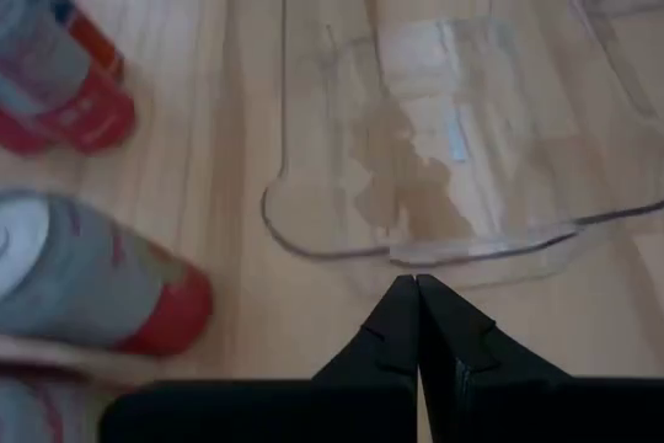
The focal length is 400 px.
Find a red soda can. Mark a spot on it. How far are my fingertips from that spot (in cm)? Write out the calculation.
Where the fingertips would meet: at (409, 294), depth ≈ 11.0 cm
Red soda can: at (54, 87), depth ≈ 27.1 cm
Ahead = object depth − fingertip depth = 27.1 − 11.0 = 16.1 cm
Right of the fingertips ≈ -22.9 cm
Down from the fingertips ≈ -11.3 cm
Straight-line distance = √(ahead² + right² + down²) = √(16.1² + (-22.9)² + (-11.3)²) = 30.2 cm
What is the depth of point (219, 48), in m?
0.360
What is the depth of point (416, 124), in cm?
29.5
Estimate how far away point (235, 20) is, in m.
0.372
